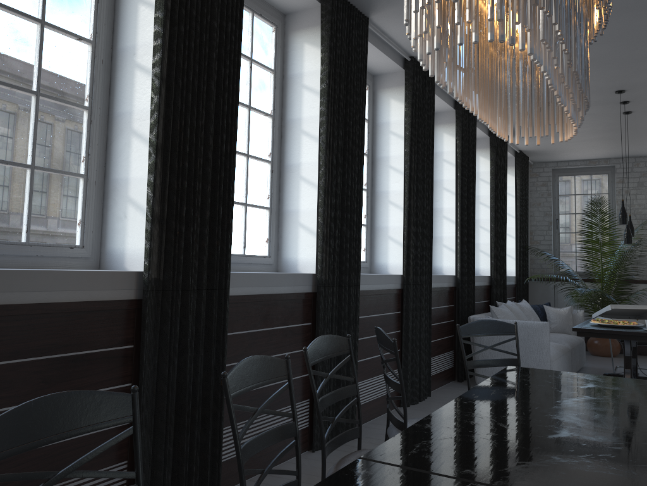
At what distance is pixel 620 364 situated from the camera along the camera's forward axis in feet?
26.3

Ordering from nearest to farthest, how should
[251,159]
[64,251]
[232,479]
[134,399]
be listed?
[134,399], [64,251], [232,479], [251,159]

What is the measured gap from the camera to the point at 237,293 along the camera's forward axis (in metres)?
3.26

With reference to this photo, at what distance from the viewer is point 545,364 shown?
5676 mm

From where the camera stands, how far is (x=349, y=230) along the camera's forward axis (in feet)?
14.0

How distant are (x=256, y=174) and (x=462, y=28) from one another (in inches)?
119

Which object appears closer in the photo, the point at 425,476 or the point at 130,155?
the point at 425,476

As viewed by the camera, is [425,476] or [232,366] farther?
[232,366]

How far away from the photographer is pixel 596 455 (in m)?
1.70

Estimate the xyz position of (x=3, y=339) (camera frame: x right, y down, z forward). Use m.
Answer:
(-1.20, 0.45, 2.11)

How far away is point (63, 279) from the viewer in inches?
91.4

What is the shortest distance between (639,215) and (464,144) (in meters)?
4.75

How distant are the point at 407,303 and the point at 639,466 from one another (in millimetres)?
3626

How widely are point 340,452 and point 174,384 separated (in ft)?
5.30

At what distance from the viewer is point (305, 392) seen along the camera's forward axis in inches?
151

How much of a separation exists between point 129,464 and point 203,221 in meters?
1.20

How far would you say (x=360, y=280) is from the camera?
456 cm

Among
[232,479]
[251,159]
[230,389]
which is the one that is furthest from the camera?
[251,159]

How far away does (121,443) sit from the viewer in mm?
2548

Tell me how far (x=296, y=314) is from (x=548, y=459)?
227cm

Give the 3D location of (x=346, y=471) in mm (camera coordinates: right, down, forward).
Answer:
(63, 682, 1521)

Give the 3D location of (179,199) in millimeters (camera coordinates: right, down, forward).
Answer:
(-712, -106, 2775)

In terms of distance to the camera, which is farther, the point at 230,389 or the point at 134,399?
the point at 230,389
